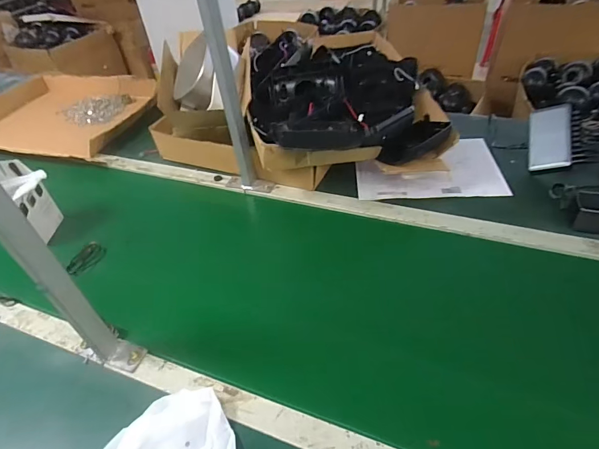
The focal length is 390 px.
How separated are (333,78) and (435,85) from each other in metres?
1.314

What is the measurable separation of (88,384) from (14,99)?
107.9 centimetres

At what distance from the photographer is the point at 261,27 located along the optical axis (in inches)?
85.16

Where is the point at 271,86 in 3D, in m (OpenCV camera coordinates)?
(-0.059, -0.283, 0.818)

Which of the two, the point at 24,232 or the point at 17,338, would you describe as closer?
the point at 24,232

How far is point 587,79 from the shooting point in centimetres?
160.5

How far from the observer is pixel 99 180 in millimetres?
829

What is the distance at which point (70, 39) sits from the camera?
241.0cm

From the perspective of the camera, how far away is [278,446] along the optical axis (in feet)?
1.441

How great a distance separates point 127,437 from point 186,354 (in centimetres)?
51.4

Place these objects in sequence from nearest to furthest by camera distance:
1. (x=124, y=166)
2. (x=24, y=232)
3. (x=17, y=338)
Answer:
(x=24, y=232)
(x=17, y=338)
(x=124, y=166)

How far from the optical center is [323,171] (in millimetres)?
814

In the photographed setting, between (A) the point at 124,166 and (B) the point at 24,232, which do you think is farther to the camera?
(A) the point at 124,166

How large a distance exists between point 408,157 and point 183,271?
1.911 feet

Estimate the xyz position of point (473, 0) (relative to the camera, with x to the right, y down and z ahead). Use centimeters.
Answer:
(89.7, -114.6, 207.7)

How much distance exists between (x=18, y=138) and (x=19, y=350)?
31.30 inches

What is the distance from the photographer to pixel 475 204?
0.754 meters

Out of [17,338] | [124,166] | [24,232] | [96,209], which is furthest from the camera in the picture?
[124,166]

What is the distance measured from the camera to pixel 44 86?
1.266m

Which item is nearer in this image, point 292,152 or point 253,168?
point 292,152

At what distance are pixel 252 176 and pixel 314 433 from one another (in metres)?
0.531

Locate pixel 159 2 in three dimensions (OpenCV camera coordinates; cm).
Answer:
(-81.0, -126.7, 229.6)

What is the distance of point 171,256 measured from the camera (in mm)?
925
